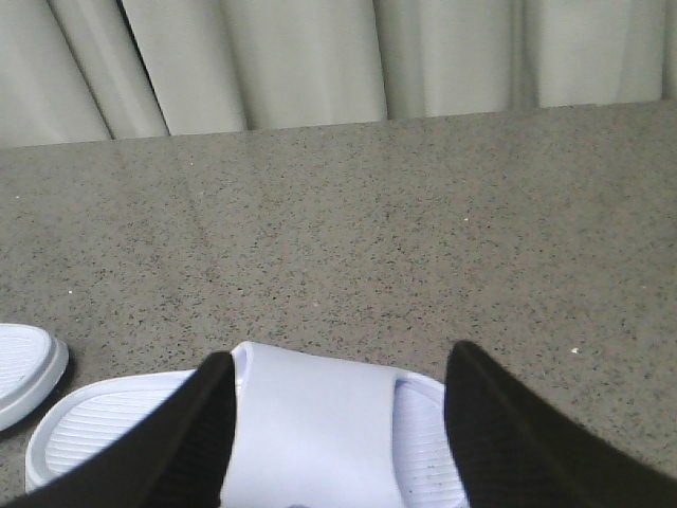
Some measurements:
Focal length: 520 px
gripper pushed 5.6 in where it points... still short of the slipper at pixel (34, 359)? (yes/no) Yes
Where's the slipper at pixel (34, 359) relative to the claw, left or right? Going by the photo, left.
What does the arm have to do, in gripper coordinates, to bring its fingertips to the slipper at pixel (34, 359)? You'd move 7.5 in to the left, 4.4 in down and 7.3 in forward.
